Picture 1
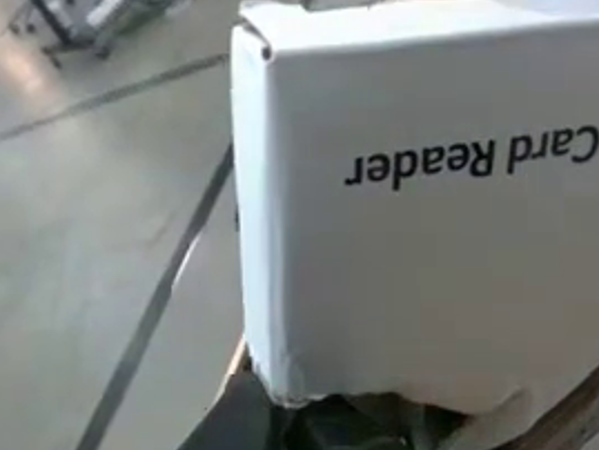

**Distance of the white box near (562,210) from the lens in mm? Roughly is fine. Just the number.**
94

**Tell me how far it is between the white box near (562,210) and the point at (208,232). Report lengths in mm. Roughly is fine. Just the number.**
2325

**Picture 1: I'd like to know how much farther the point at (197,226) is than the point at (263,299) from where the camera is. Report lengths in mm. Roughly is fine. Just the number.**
2368

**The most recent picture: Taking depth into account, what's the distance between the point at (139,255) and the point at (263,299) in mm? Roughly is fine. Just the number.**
2460

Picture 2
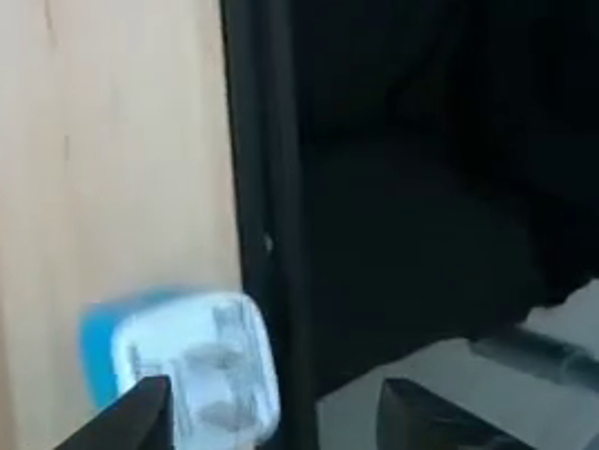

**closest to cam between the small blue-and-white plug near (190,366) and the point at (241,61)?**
small blue-and-white plug near (190,366)

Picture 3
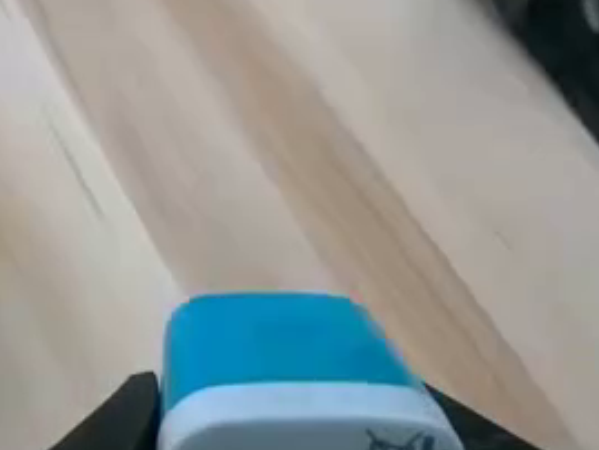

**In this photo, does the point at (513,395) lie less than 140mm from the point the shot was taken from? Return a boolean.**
False

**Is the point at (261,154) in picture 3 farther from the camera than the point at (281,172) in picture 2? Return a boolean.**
True

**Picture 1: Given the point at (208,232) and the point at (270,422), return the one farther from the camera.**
point at (208,232)

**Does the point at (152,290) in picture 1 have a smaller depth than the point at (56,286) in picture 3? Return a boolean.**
False

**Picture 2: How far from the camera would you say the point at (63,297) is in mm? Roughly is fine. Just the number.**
176

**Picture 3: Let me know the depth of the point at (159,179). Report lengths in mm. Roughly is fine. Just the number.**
245

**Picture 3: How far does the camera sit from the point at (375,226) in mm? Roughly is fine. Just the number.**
242

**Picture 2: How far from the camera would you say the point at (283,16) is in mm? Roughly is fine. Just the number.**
210

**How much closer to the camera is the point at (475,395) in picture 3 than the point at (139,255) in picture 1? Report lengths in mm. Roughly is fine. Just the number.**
2260

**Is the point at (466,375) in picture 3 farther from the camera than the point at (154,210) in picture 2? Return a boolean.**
True

